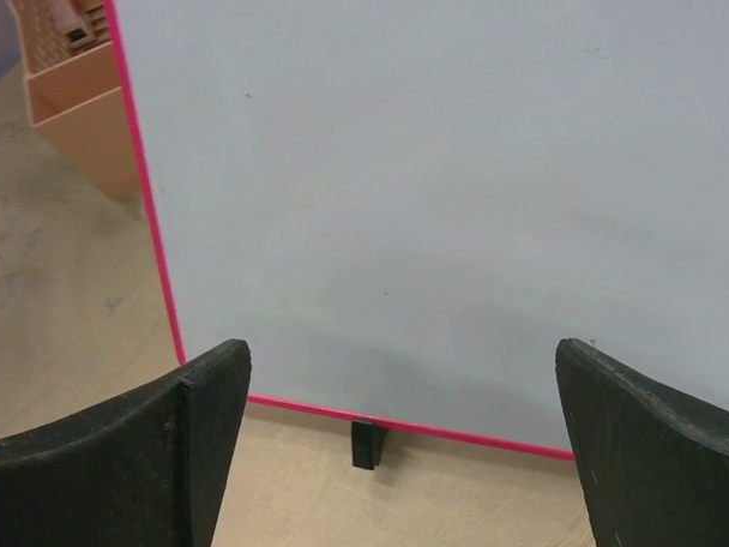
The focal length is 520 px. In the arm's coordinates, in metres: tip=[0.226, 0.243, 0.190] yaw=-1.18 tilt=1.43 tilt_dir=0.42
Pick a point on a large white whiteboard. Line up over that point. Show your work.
Large white whiteboard: at (467, 180)
Spot straight below the gripper: (458, 477)
Offset right in the picture ≈ 0.021 m
Offset up in the picture ≈ 0.095 m
Picture right, in the arm's axes = (cos(yaw), sin(yaw)) = (cos(-1.18), sin(-1.18)) = (0.381, -0.925)
Picture up, in the arm's axes = (-sin(yaw), cos(yaw)) = (0.925, 0.381)
Move = offset right * picture right + offset up * picture up = 0.021 * (0.381, -0.925) + 0.095 * (0.925, 0.381) = (0.096, 0.017) m
Target = tip + move = (0.226, 0.243) + (0.096, 0.017) = (0.322, 0.260) m
Distance to move = sqrt(0.096^2 + 0.017^2) = 0.097 m
Lined up before the move (within 0.02 m)? 0.097 >= 0.02, so no
